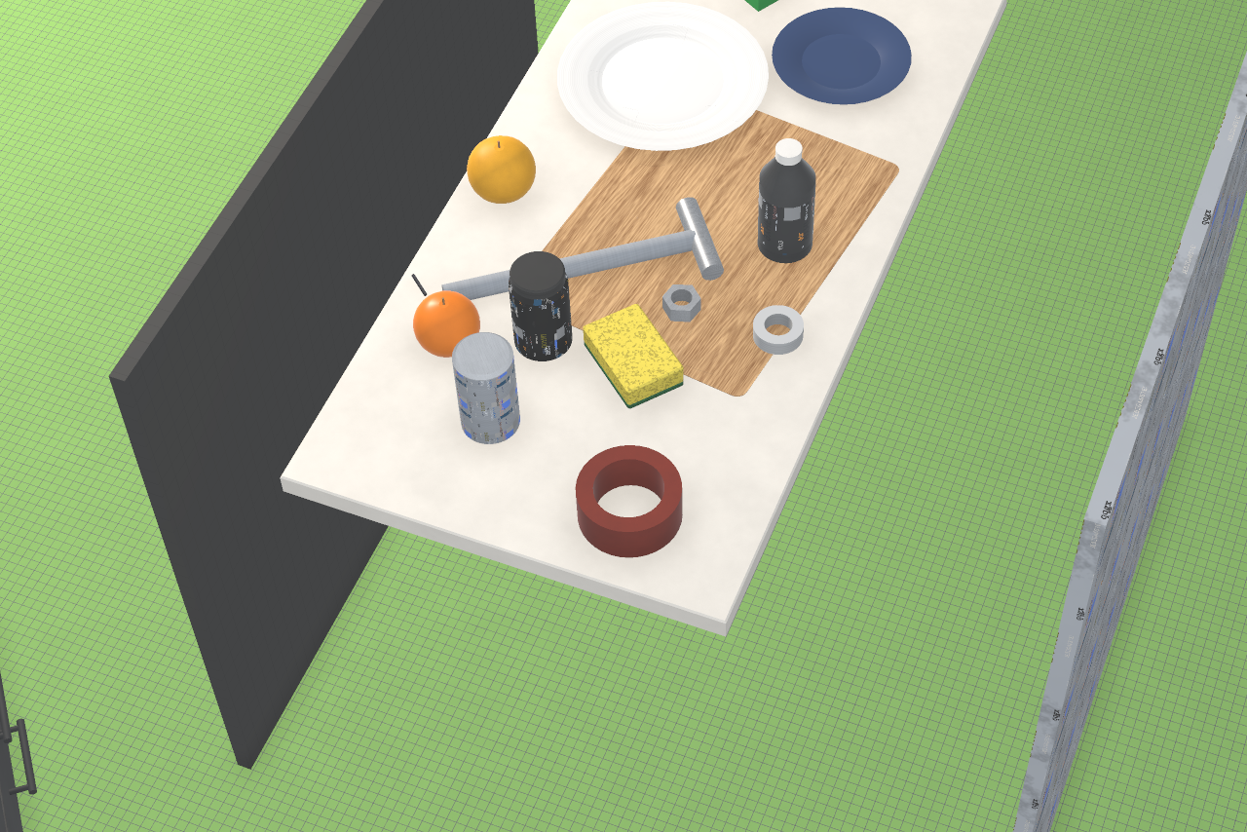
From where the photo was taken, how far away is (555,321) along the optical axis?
255.0 centimetres

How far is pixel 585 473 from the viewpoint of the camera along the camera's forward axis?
244.8cm

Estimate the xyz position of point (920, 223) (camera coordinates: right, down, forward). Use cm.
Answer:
(48.0, -31.2, 372.3)

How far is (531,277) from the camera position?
2.52m

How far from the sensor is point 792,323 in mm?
2603

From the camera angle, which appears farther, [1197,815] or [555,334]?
[1197,815]

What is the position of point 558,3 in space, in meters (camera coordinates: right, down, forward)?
(-0.115, -0.730, 4.065)

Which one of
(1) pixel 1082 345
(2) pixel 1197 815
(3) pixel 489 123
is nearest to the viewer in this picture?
(2) pixel 1197 815

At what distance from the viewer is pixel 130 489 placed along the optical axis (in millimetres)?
3445

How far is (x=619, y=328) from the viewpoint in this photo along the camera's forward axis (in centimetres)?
258.8

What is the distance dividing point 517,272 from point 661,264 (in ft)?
0.76

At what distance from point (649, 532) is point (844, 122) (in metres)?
0.68

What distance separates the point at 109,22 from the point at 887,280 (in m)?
1.47

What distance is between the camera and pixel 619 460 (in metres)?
2.46

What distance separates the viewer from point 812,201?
2621mm

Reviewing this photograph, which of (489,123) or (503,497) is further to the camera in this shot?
(489,123)

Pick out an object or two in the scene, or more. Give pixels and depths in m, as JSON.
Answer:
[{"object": "can", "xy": [486, 388], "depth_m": 2.452}, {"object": "nut", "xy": [681, 295], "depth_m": 2.645}]

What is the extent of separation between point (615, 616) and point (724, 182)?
780mm
